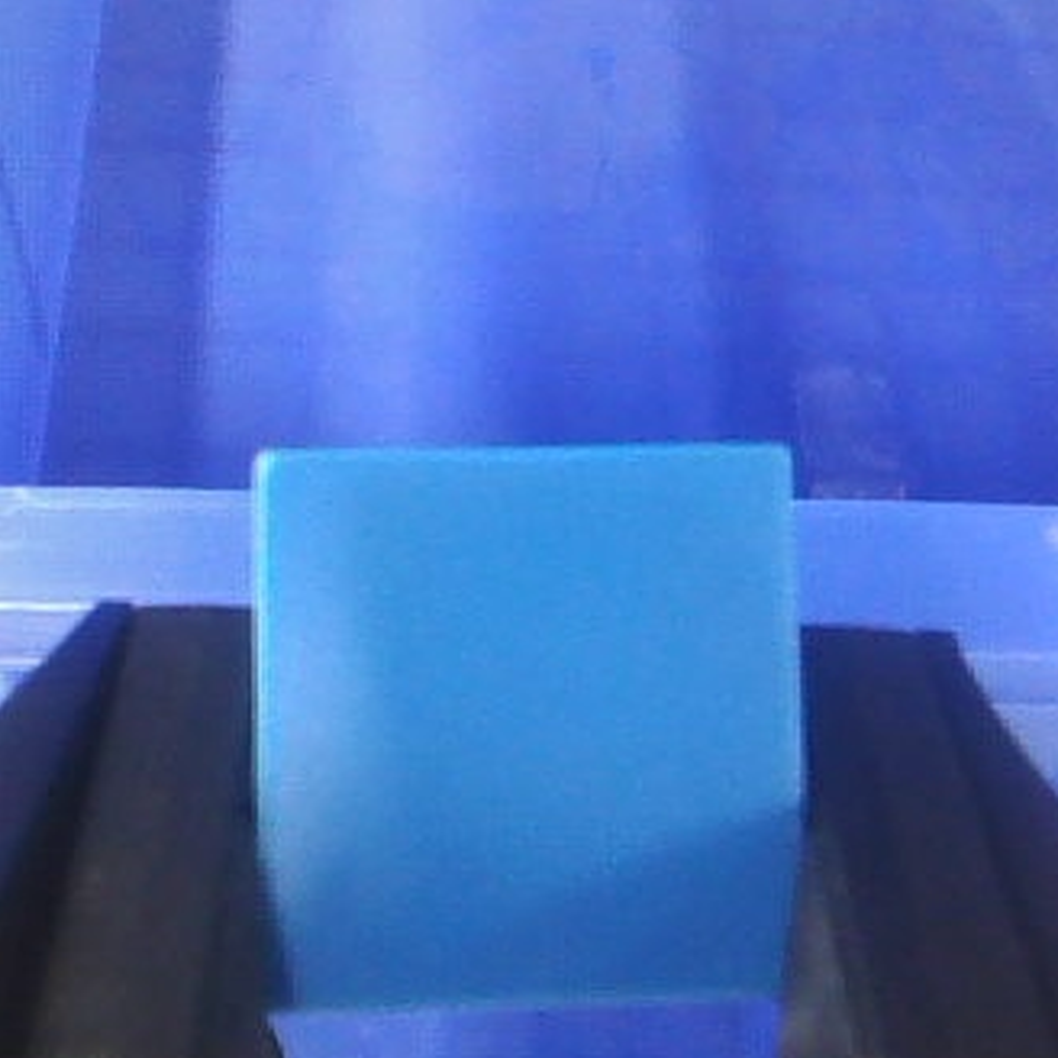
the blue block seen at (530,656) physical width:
1.3 in.
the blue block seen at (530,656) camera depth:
3.9 in.
